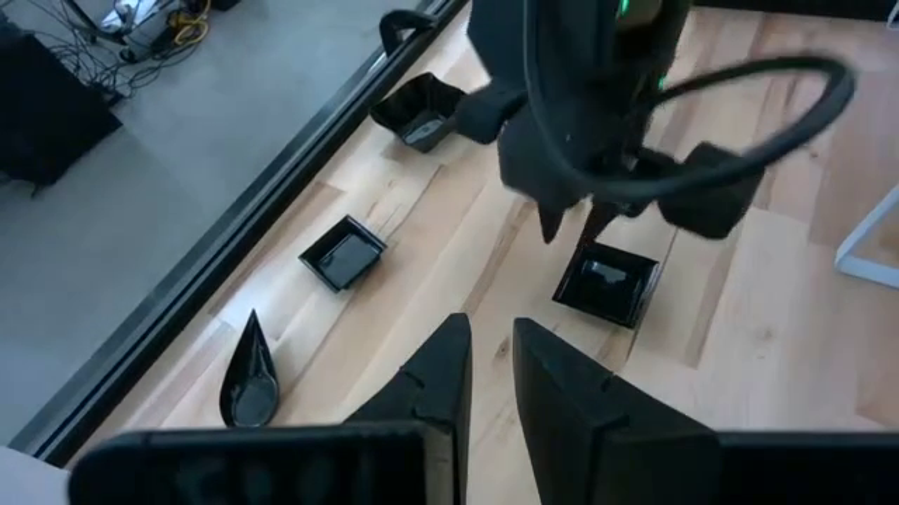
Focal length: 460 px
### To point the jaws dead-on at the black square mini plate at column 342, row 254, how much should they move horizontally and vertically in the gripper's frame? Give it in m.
left: 0.116 m, then down: 0.089 m

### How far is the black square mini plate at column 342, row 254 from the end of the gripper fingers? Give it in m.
roughly 0.338 m

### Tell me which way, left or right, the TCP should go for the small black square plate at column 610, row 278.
right

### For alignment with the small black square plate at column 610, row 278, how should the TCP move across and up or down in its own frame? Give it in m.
right: 0.110 m, then down: 0.080 m

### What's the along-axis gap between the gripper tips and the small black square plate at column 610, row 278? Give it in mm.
roughly 229 mm

